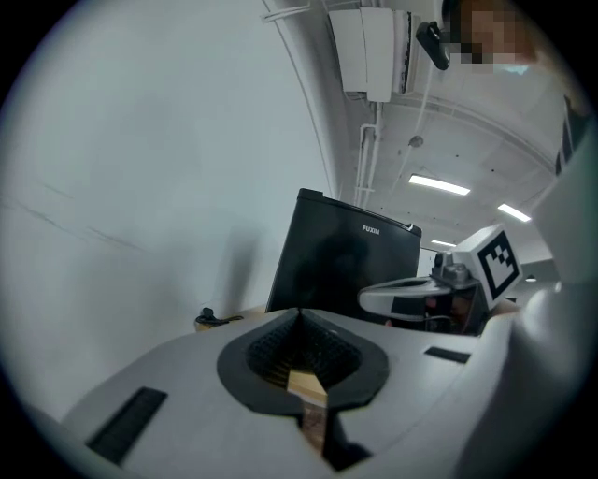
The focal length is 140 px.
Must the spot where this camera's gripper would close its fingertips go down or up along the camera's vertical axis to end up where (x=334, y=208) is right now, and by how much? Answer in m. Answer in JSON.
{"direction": "up", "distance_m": 0.134}

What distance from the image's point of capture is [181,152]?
27.2 cm

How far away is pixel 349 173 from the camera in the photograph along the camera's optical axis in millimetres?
3168

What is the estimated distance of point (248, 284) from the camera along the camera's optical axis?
2.124 ft

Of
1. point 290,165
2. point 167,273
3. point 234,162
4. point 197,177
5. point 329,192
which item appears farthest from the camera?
point 329,192

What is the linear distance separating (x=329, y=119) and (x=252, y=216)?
1.790 meters

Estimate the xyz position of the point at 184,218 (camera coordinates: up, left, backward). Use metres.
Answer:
(0.056, 0.316, -0.330)

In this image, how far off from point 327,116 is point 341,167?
141.7 cm

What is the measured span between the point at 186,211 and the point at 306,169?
97.4cm

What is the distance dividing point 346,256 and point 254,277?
507 mm

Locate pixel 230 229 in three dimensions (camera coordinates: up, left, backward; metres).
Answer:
(0.033, 0.253, -0.499)

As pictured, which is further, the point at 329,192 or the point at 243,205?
the point at 329,192

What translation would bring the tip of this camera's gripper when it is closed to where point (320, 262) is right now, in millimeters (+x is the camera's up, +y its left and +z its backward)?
(-6, -49, -232)

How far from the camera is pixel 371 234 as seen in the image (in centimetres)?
35.7

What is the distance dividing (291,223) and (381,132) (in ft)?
10.011

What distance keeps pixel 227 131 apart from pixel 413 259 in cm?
72.8

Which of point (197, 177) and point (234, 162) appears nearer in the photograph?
point (197, 177)

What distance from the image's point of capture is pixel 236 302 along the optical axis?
1.908 ft

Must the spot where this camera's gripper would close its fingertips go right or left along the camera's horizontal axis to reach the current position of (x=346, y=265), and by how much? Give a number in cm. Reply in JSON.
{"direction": "right", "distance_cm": 11.4}

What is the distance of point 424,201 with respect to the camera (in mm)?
3221

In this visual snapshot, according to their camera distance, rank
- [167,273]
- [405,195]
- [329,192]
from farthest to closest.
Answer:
[405,195] → [329,192] → [167,273]

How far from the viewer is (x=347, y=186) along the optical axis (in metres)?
3.475

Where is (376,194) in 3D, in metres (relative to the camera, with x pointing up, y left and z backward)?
(1.383, -2.430, -3.953)

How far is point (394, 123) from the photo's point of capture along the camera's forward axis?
5.861 ft

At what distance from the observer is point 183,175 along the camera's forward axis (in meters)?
0.298

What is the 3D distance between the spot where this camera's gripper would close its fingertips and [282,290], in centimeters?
23.8
